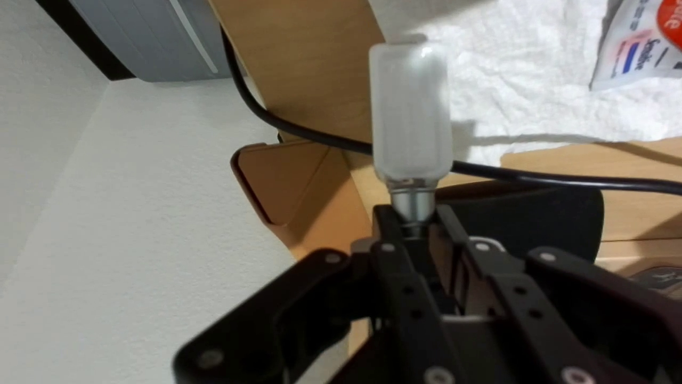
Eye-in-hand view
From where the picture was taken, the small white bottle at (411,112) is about 0.151 m away.
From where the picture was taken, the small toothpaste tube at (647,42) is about 0.171 m away.
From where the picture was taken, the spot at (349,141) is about 0.208 m away.
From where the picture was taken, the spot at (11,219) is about 0.836 m away.
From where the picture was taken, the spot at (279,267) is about 0.732 m away.
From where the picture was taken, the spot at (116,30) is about 0.836 m away.
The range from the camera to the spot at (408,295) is 0.095 m.
